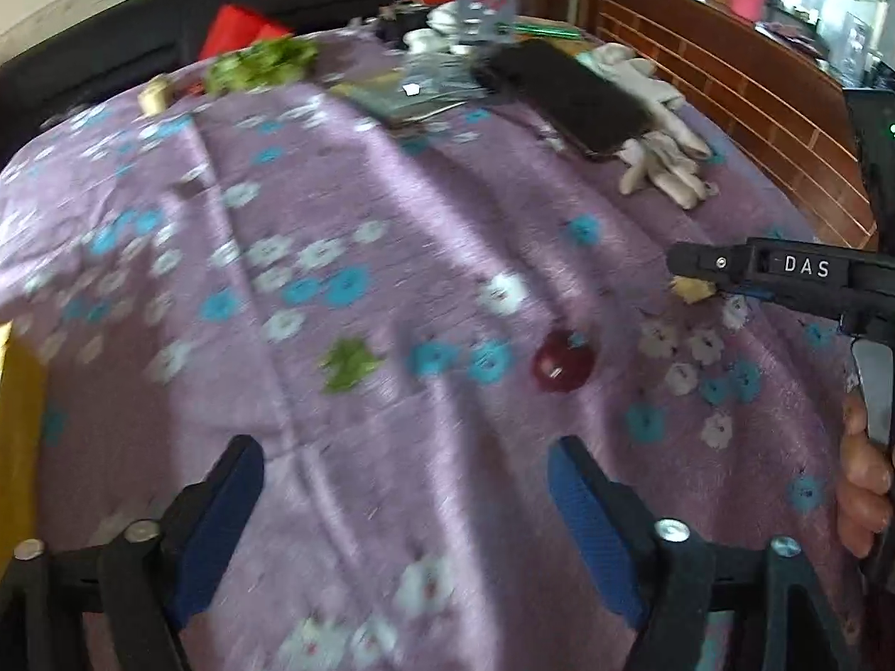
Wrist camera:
The small green leaf located at (348,366) measures 3 centimeters across.
Of the slice located at (695,290) and the dark red fruit located at (561,358), the one farther from the camera is the slice.
The depth of the small green leaf located at (348,366) is 20 centimeters.
